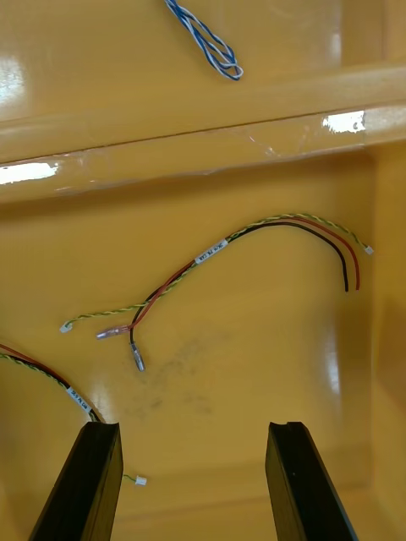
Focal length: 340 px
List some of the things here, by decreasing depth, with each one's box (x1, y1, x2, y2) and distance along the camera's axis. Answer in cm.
blue white twisted cable: [165, 0, 244, 80], 18.2 cm
yellow plastic bin: [0, 0, 406, 541], 13.6 cm

